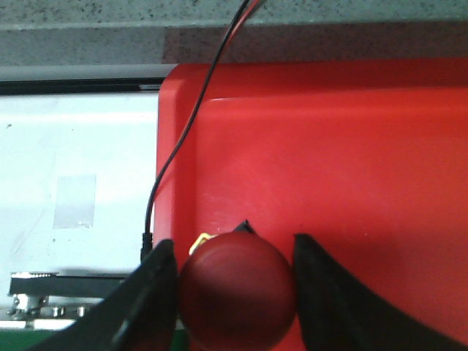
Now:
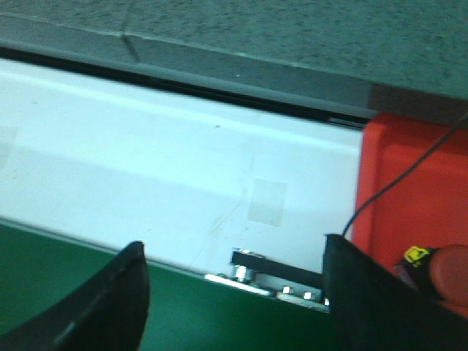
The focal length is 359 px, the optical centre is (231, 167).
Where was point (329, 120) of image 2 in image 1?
[140, 88]
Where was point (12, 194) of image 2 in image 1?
out of view
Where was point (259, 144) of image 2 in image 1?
[60, 135]
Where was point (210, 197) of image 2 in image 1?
[8, 213]
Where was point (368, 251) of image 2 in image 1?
[176, 233]
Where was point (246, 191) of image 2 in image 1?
[50, 195]
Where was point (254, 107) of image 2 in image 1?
[50, 92]
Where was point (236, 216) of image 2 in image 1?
[40, 228]
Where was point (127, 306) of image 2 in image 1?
on the gripper
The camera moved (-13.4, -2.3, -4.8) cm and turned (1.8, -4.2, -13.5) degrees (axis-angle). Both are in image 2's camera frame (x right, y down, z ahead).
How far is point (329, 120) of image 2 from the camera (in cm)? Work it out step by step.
Same point in image 1: (140, 88)
Lens distortion: small
Without the rotation = (140, 88) rotated by (-1.8, 4.2, 13.5) degrees = (187, 85)
Shift in x = 187 - 329 = -142 px
Pixels from centre = 187 - 231 = -44 px
Depth = (focal length * move right - pixels from centre * move ahead) / shift = (359 * (-13.4) - (-44) * (-4.8)) / (-142) = (-4810.6 - 211.2) / (-142) = -5021.8 / (-142) = 35.4 cm
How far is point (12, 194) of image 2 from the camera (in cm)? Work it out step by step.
Same point in image 1: out of view, so can't triangulate
Depth: about 35.1 cm
